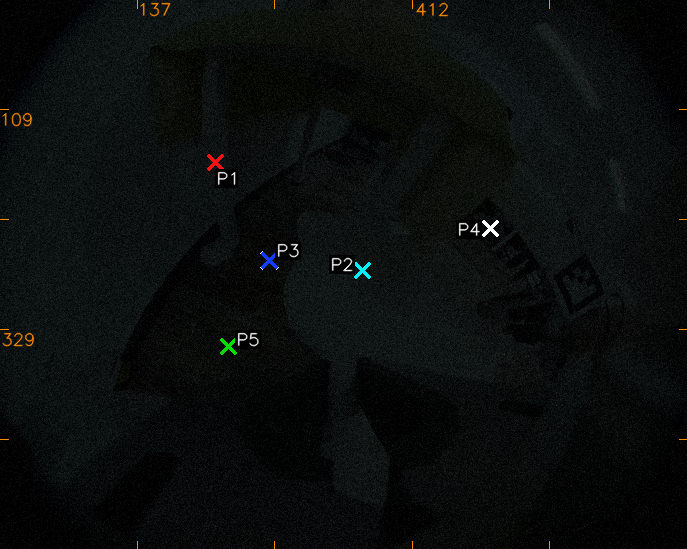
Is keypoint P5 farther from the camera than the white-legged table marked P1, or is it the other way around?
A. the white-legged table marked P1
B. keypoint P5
B. keypoint P5
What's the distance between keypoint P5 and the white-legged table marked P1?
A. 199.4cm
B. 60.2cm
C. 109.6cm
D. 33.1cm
B. 60.2cm
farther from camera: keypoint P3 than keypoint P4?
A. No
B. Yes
A. No
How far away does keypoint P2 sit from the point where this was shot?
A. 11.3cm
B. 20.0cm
B. 20.0cm
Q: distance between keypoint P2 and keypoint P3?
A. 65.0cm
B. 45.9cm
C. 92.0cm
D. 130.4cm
A. 65.0cm
